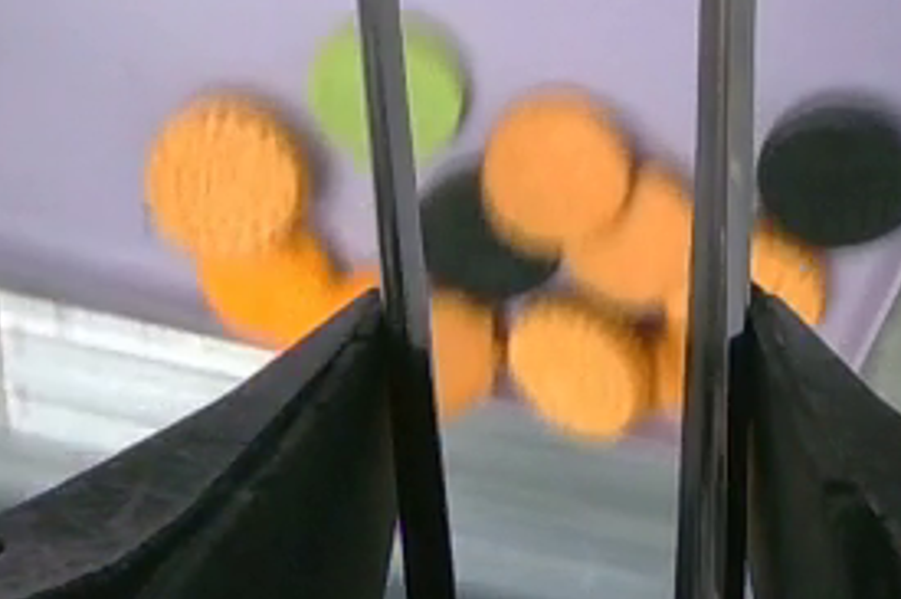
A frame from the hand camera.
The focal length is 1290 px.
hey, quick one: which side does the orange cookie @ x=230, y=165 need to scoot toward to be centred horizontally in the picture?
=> right
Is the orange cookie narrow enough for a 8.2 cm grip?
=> Yes
